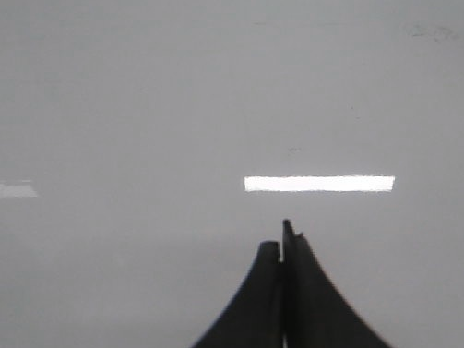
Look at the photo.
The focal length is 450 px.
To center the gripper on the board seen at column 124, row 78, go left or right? The board seen at column 124, row 78? left.
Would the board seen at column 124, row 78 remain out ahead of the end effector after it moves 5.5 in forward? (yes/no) Yes
